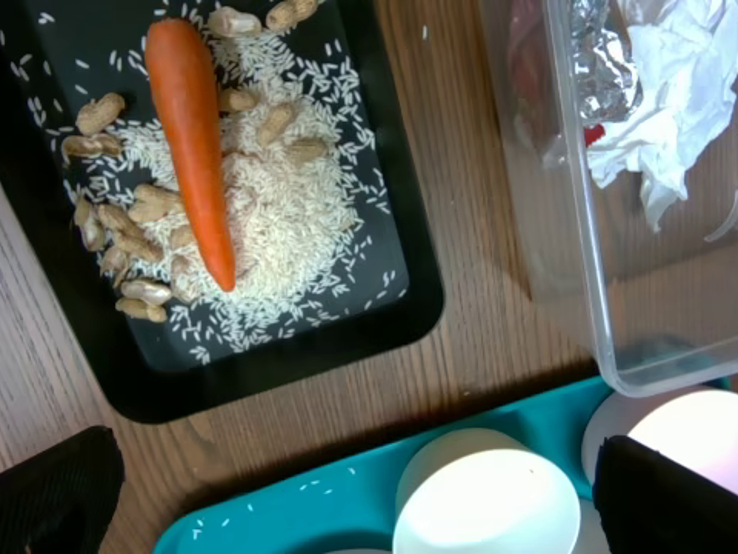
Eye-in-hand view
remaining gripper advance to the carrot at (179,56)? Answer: About 7.0 in.
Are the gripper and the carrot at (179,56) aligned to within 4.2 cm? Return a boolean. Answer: False
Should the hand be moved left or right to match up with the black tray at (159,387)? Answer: Left.
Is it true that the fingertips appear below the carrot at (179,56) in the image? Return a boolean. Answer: True.
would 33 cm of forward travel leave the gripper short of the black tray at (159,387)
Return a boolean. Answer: False
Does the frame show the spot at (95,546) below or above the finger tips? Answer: Below.
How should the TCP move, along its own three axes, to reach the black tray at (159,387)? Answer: Left 4.6 in, then down 4.4 in, then forward 6.4 in.
